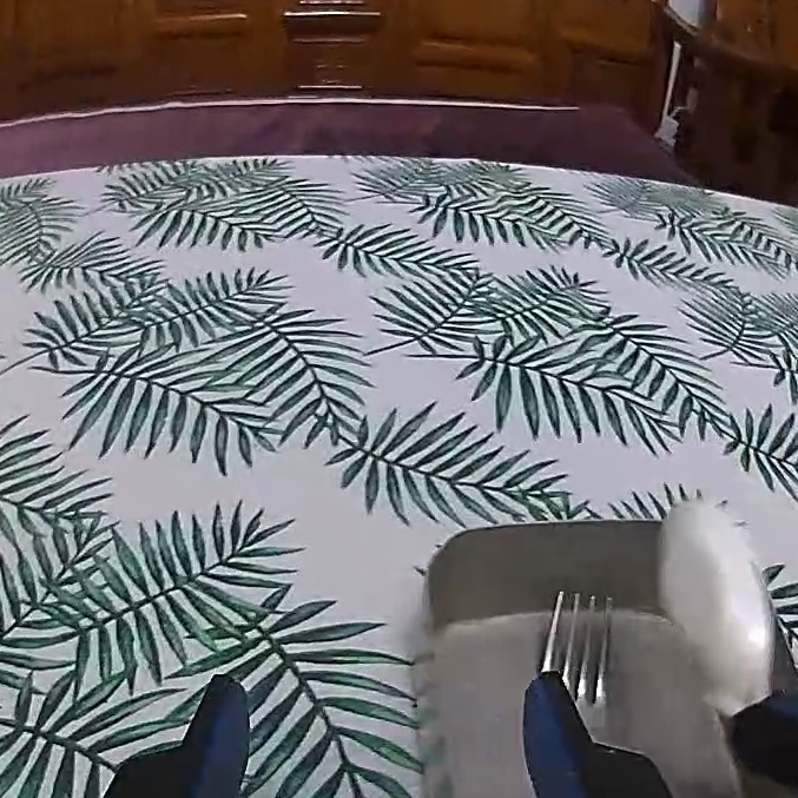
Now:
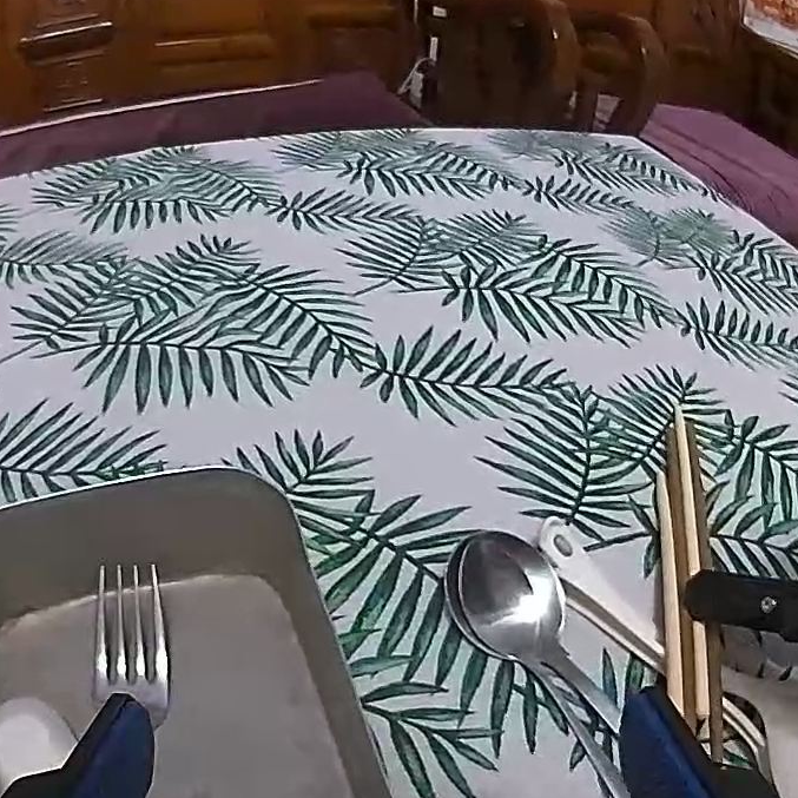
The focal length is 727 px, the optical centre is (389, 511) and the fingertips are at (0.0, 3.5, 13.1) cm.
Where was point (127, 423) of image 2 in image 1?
[526, 446]
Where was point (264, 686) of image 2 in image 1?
[682, 721]
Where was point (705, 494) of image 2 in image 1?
out of view
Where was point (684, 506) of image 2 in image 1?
out of view
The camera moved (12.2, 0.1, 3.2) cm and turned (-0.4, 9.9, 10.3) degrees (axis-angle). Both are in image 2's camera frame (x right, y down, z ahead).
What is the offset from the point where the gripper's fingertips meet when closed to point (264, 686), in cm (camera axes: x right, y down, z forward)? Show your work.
Match in image 1: (682, 721)
Lens distortion: too large to triangulate
Depth by eye ≈ 23.9 cm
Right of the camera ≈ -4.2 cm
Down from the camera ≈ 6.0 cm
Offset = (right, down, depth) - fingertips = (-4.2, 6.0, 23.9) - (0.0, 3.5, 13.1) = (-4.2, 2.5, 10.8) cm
Would closing now pinch that exact spot? no
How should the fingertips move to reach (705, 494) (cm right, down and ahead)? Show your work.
Match in image 1: out of view, so can't triangulate
Depth by eye ≈ 32.4 cm
Right of the camera ≈ 15.1 cm
Down from the camera ≈ -0.8 cm
Offset = (right, down, depth) - fingertips = (15.1, -0.8, 32.4) - (0.0, 3.5, 13.1) = (15.1, -4.3, 19.3) cm
Would closing now pinch that exact spot? no
